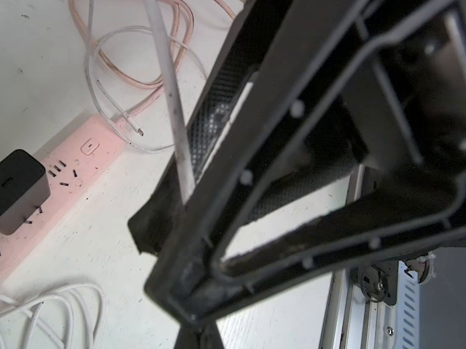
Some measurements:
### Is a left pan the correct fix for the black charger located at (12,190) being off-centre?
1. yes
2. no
1

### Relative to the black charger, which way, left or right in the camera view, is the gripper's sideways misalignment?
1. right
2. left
1

